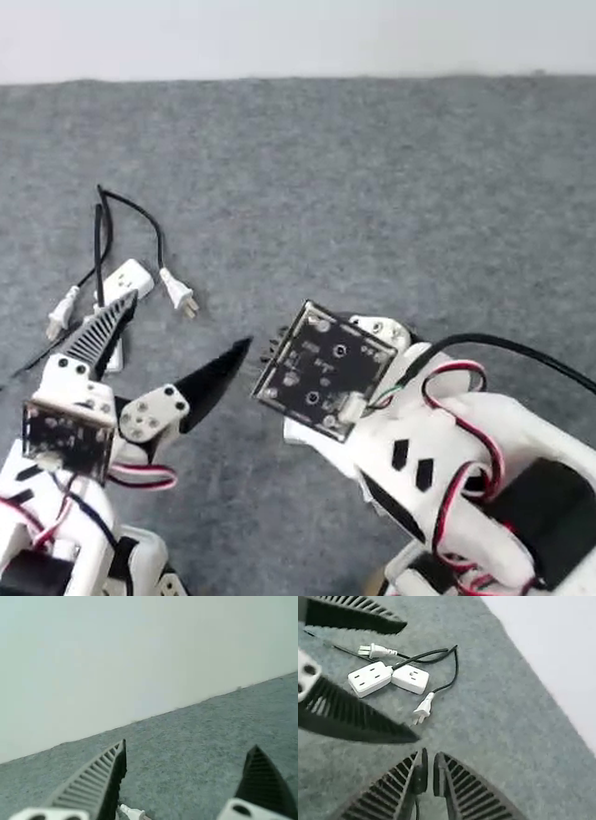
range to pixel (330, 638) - 381 millimetres.
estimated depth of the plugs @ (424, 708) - 369 millimetres.
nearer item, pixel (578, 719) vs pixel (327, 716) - Pixel (327, 716).
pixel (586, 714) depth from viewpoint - 494 millimetres.
